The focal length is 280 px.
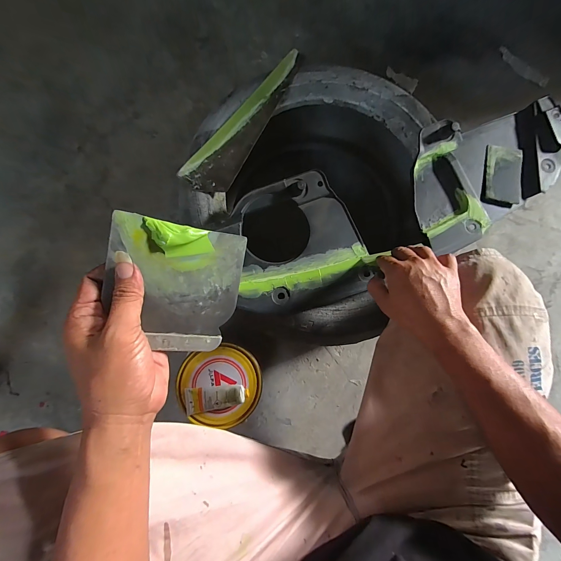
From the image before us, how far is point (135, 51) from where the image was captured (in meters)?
0.803

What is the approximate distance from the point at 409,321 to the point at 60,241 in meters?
0.761

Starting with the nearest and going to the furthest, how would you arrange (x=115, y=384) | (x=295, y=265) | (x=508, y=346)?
(x=115, y=384) < (x=508, y=346) < (x=295, y=265)

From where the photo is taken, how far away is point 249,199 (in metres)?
0.486

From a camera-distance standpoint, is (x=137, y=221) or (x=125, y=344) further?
(x=137, y=221)

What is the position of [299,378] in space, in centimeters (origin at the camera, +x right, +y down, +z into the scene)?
(4.5, 23.4, 67.4)

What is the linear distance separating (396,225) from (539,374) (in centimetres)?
43.5

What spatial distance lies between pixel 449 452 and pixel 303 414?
36.3 centimetres

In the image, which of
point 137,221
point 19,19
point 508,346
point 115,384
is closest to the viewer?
point 115,384

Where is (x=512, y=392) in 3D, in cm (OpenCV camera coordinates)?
(24.3, 11.7, 29.2)

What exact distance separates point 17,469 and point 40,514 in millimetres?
44

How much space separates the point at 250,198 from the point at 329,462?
1.424 ft

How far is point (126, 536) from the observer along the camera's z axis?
221 millimetres

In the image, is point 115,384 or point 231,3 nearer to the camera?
point 115,384

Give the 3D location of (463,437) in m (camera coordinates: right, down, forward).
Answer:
(0.231, 0.198, 0.352)

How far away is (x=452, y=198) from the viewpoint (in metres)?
0.533

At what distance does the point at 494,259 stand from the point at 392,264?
16.5 centimetres

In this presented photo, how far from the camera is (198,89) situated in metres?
0.736

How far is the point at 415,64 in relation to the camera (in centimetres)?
81.6

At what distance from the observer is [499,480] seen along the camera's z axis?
337 mm

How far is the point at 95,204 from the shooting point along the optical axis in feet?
2.289

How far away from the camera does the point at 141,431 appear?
23.6 centimetres

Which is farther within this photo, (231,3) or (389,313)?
(231,3)
